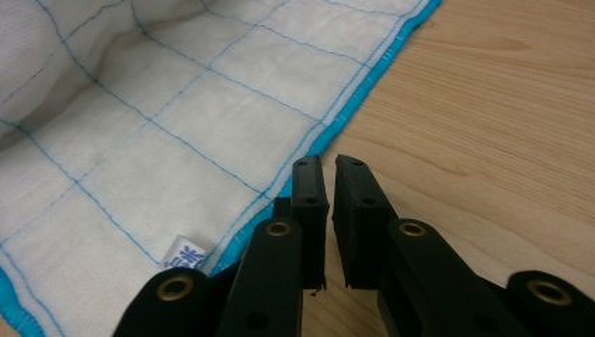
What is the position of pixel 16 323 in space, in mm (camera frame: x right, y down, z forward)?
(-106, 58, 115)

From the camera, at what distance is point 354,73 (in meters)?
0.167

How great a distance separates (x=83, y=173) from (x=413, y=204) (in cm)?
15.7

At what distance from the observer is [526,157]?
0.426ft

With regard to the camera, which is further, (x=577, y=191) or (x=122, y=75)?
(x=122, y=75)

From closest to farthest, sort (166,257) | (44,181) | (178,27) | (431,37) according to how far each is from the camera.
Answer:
(166,257)
(44,181)
(431,37)
(178,27)

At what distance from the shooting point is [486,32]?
17.3 cm

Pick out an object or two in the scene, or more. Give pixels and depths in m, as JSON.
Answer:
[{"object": "small label", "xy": [187, 252], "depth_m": 0.103}]

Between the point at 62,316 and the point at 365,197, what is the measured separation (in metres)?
0.123

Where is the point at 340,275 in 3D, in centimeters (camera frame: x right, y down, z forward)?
(1.6, 4.0, 11.3)

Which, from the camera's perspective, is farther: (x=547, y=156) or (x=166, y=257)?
(x=547, y=156)

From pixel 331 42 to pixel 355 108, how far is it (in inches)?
2.14

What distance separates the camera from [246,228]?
0.124 m

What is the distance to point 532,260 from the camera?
0.109 m

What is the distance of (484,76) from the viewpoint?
156 millimetres

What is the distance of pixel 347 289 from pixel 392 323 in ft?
0.148

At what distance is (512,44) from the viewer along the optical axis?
0.545 feet

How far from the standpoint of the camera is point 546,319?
0.158 feet
